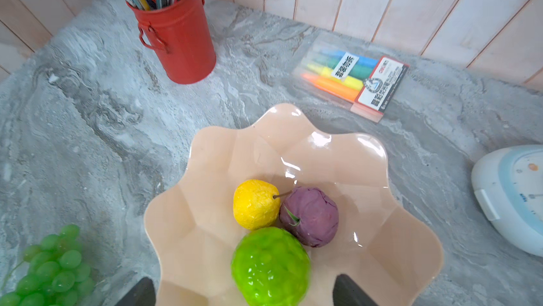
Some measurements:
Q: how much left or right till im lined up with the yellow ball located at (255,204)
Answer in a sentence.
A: My estimate is 0.6 inches right.
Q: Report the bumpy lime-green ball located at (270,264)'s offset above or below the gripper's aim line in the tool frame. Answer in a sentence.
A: Go 2.3 inches down.
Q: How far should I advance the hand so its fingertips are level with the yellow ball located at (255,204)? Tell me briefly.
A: Roughly 4.4 inches.
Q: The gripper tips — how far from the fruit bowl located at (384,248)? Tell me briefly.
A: Around 6.7 inches, I'd say.
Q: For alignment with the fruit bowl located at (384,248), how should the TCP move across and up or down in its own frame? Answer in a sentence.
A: It's 5.2 inches right and 2.7 inches down.
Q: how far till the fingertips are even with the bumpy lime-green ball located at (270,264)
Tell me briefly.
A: Still 2.4 inches.
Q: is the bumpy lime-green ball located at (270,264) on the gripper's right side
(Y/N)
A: Y.
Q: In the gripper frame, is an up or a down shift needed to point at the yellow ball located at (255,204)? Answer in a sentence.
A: It's down.
